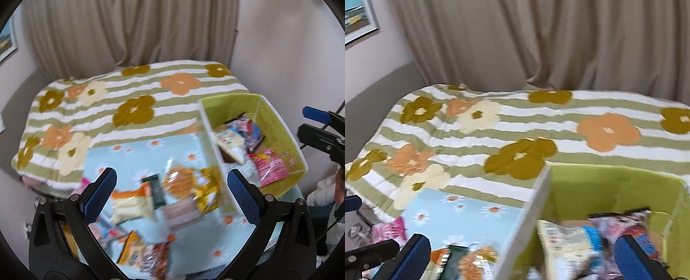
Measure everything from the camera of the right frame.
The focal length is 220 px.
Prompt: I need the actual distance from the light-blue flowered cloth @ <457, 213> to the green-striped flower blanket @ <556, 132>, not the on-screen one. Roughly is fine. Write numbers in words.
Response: six hundred thirty millimetres

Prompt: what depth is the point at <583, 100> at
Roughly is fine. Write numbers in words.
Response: one thousand one hundred thirty-seven millimetres

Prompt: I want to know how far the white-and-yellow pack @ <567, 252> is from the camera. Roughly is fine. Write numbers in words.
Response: two hundred seventy-one millimetres

